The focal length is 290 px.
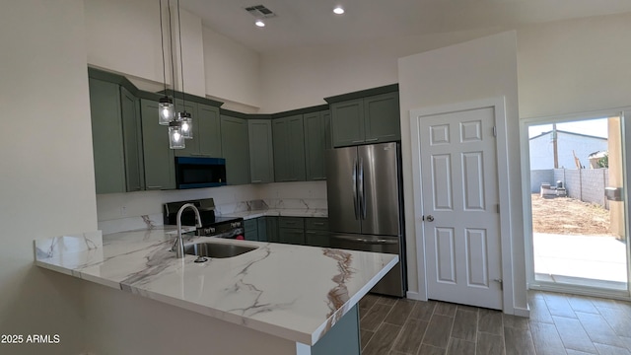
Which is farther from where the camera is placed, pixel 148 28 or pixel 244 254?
pixel 148 28

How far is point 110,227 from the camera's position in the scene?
10.5 feet

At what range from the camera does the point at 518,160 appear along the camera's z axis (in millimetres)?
2863

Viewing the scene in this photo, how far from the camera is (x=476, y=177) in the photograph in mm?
3059

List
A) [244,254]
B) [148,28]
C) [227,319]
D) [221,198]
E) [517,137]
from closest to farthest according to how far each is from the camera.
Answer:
[227,319], [244,254], [517,137], [148,28], [221,198]

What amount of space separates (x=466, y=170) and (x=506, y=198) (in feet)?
1.48

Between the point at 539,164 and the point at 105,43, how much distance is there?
5.09 m

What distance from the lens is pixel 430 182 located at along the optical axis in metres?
3.29

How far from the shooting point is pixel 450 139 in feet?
10.4

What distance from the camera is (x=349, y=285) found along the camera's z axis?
52.3 inches

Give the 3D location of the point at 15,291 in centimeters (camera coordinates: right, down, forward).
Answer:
(-190, 72, 187)

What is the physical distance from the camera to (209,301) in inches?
47.9

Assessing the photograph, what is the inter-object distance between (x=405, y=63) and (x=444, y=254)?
2.20 metres

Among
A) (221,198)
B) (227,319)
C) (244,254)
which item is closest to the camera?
(227,319)

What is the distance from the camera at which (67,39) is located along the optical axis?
2105 mm

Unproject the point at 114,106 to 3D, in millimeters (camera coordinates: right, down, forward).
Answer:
(-1951, -695, 2869)

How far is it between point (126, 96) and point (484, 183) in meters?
3.80

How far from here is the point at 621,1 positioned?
2871mm

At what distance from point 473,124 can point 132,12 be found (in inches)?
157

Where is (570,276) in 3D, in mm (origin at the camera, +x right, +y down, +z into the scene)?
(2965, 1153, 3432)

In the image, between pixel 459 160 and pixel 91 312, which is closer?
pixel 91 312

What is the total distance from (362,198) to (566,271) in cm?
251

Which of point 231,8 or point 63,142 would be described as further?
point 231,8
